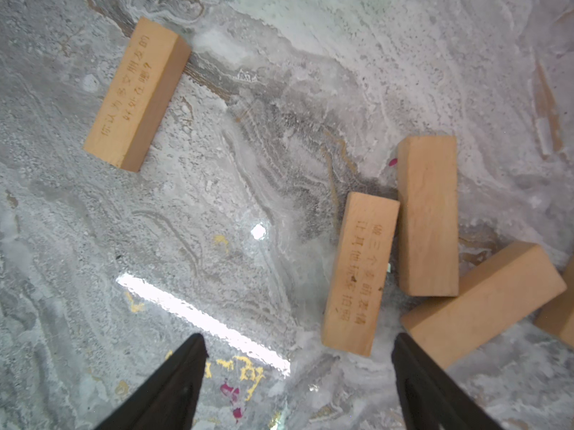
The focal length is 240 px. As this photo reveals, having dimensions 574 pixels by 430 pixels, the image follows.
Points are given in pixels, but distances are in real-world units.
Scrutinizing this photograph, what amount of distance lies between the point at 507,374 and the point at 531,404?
0.019 meters

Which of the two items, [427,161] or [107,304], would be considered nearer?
[427,161]

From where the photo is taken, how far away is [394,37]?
13.3cm

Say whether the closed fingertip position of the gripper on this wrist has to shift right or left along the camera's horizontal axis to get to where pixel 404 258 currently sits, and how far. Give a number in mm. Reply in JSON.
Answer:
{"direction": "right", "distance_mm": 57}

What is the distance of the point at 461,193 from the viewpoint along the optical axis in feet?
0.429

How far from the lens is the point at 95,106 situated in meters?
0.149

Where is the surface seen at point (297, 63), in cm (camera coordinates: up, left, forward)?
(8.2, -0.7, 13.8)

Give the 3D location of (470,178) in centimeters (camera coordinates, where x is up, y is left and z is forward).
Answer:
(1.9, -10.2, 13.0)

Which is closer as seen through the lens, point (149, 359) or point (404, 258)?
point (404, 258)

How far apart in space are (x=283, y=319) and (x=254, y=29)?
6.24 inches

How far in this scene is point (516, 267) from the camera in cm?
11.5

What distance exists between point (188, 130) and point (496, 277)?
0.591 feet

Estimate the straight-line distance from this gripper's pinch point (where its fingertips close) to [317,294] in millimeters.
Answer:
45

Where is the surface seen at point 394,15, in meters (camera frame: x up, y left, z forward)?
(0.106, -0.061, 0.133)

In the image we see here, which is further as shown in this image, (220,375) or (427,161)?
(220,375)

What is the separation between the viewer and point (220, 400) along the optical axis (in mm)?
143

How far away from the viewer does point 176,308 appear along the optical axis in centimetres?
14.5

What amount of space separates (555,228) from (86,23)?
29.3cm

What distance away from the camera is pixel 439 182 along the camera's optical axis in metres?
0.118

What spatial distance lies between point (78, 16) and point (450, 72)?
0.224 metres

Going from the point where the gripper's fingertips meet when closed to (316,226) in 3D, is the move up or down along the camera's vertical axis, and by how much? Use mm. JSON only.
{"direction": "up", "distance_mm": 43}

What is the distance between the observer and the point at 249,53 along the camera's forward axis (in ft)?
0.462

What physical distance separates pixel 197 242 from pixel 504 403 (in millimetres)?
189

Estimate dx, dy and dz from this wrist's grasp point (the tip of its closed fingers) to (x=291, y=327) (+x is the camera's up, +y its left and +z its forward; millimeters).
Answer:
(-11, 2, 43)

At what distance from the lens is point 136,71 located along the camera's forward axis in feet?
0.432
